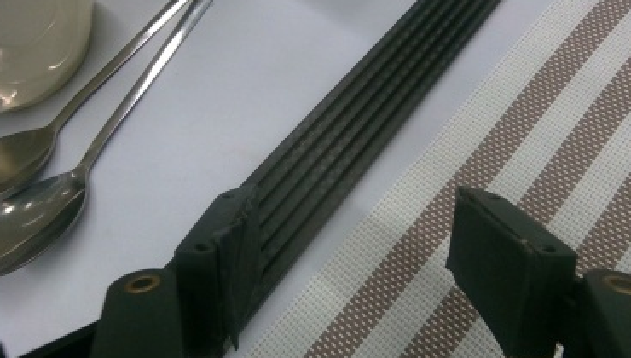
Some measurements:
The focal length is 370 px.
1. Depth to the point at (x=29, y=230), please. Use cm. No need to be exact. Leave out the unit.
14
2. Estimate depth: the point at (x=548, y=19). Use cm. No need to be exact. Leave out the unit.
15
3. distance camera the point at (x=401, y=242)
Use cm. No need to be exact. Leave out the unit.
13
4. how far away is the point at (x=329, y=261) from the camera in this shot
Use cm. No need to be exact. Leave out the unit.
13
